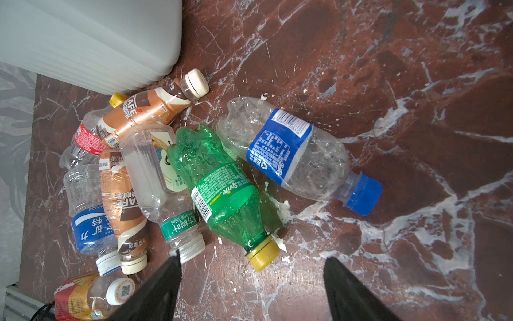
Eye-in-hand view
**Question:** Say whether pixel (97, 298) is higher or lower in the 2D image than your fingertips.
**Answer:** lower

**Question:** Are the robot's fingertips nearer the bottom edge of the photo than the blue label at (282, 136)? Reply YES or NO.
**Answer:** YES

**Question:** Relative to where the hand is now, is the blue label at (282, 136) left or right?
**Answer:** right

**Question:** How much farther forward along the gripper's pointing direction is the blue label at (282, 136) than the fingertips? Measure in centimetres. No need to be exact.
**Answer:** 9 cm

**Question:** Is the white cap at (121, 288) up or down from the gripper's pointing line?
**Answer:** down

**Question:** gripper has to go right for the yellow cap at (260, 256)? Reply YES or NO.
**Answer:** YES

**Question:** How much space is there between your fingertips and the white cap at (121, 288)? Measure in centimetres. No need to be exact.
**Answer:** 26 cm

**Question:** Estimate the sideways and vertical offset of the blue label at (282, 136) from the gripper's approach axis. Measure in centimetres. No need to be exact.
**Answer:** right: 3 cm; up: 3 cm

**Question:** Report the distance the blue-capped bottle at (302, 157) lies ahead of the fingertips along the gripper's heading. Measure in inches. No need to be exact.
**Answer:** 4 in

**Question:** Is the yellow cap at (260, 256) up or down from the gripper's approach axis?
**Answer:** down

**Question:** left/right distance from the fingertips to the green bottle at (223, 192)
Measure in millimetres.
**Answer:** left: 23 mm

